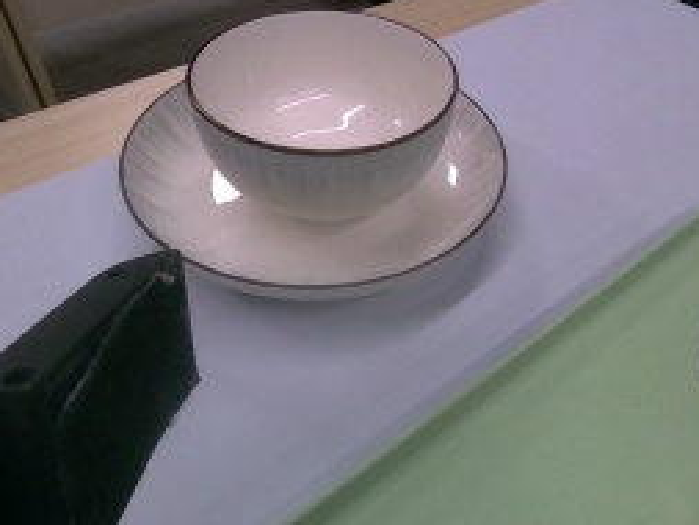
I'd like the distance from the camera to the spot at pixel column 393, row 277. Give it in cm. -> In this image, the depth of the spot at pixel column 393, row 277 is roughly 23.1 cm.
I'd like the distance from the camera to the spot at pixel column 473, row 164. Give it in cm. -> In this image, the depth of the spot at pixel column 473, row 164 is roughly 29.7 cm.
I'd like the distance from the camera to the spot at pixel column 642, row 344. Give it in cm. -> In this image, the depth of the spot at pixel column 642, row 344 is roughly 24.1 cm.
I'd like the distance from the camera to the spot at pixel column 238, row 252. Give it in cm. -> In this image, the depth of the spot at pixel column 238, row 252 is roughly 27.1 cm.
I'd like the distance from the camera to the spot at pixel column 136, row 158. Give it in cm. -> In this image, the depth of the spot at pixel column 136, row 158 is roughly 28.3 cm.
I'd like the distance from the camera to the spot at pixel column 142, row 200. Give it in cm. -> In this image, the depth of the spot at pixel column 142, row 200 is roughly 26.9 cm.
